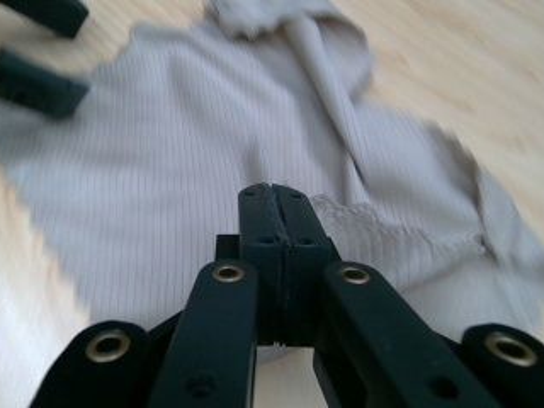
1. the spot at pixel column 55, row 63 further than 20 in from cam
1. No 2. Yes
1
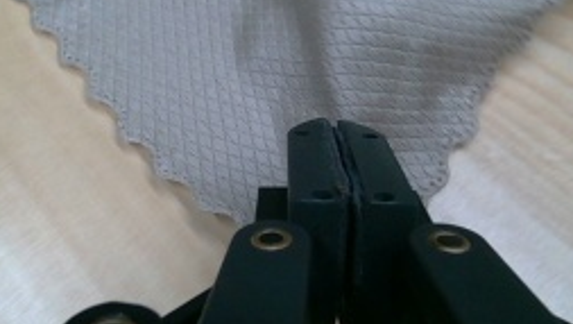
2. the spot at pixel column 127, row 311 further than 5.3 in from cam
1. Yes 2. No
2
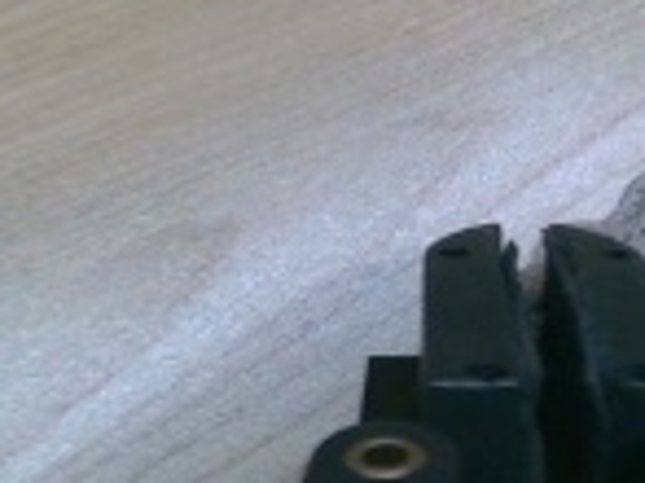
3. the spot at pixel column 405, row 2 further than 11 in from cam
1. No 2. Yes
1
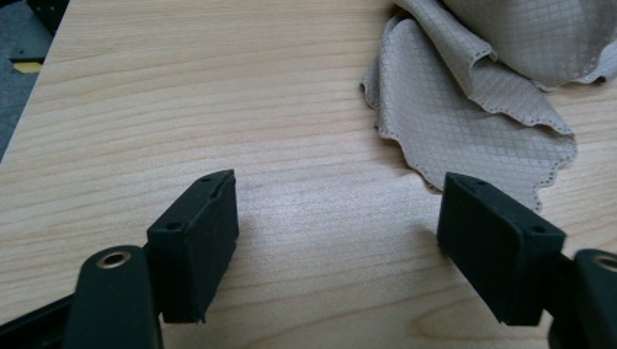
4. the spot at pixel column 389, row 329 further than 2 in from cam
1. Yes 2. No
1
